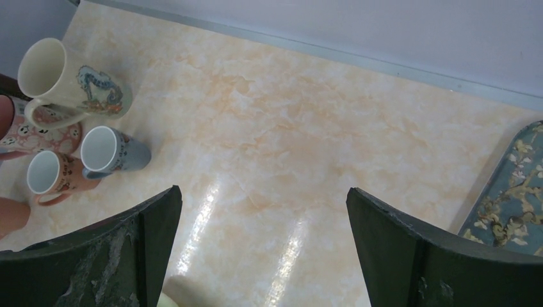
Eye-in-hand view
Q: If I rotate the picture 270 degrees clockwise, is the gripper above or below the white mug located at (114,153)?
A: Above.
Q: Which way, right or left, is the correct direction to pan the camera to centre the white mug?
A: Left.
